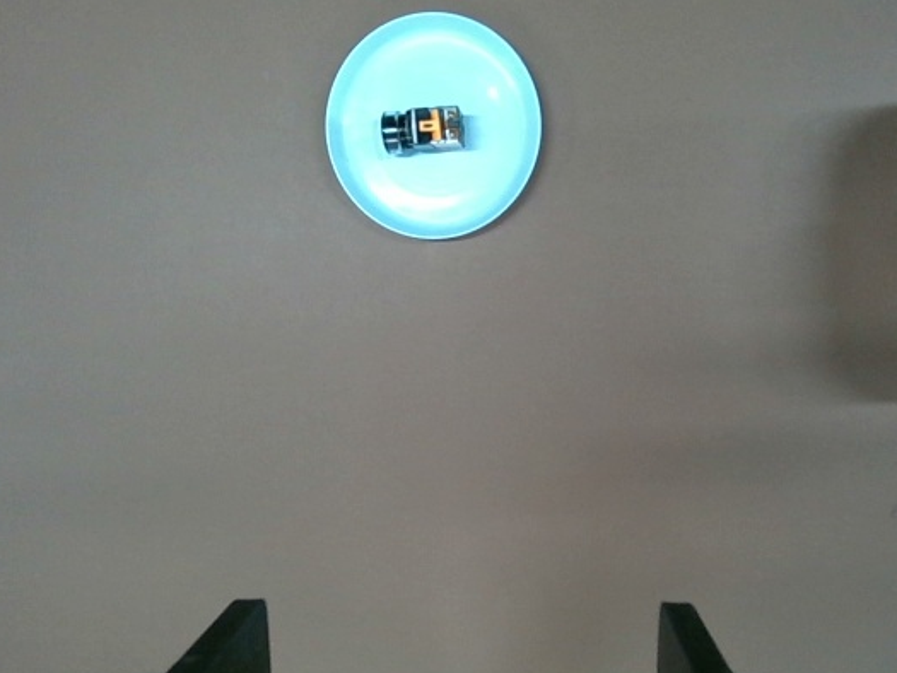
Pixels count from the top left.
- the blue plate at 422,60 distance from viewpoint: 564 mm
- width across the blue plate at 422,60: 184 mm
